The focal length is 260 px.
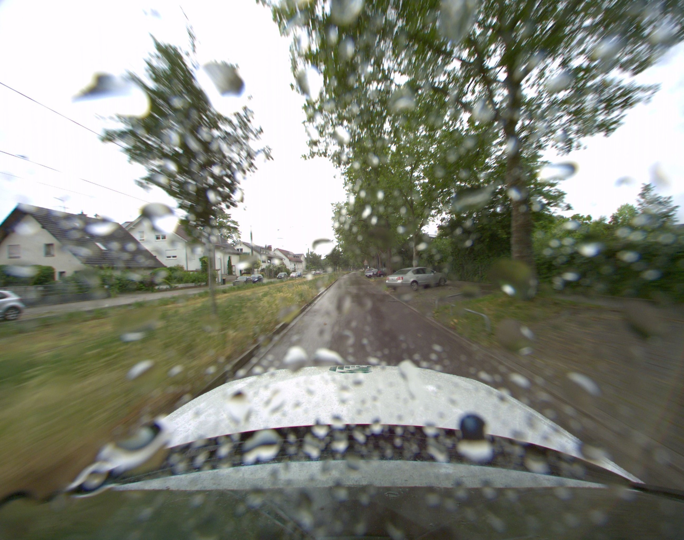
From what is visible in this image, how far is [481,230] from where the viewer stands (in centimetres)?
1702

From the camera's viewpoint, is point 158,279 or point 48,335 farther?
point 158,279

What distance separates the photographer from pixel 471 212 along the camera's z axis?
19.0m

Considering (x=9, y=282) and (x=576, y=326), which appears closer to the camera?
(x=576, y=326)

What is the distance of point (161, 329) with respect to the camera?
5.02 meters

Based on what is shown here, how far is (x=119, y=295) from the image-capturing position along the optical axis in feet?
80.0

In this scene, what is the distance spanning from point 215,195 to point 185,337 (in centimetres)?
298

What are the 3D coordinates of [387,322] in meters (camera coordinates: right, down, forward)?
(1.18, 1.54, 7.40)

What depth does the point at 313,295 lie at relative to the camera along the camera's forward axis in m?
13.8

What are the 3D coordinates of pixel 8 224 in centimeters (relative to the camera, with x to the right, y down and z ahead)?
(-3215, -416, 2433)

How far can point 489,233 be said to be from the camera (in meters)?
17.3

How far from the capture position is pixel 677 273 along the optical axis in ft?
23.0

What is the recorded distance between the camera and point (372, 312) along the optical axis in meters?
9.13

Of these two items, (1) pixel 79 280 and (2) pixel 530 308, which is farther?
(1) pixel 79 280

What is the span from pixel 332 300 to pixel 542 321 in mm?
8656

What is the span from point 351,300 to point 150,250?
132 feet

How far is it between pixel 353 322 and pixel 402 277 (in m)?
9.04

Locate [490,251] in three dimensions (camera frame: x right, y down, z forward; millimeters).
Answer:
(9709, -1129, 17316)

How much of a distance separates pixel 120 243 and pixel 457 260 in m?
37.8

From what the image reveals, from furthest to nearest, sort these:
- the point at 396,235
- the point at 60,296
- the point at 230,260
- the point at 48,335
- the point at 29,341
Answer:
the point at 230,260 → the point at 396,235 → the point at 60,296 → the point at 48,335 → the point at 29,341

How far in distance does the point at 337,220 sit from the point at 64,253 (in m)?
33.4

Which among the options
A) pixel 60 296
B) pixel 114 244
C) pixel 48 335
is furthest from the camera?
pixel 114 244

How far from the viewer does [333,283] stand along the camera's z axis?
27922 mm
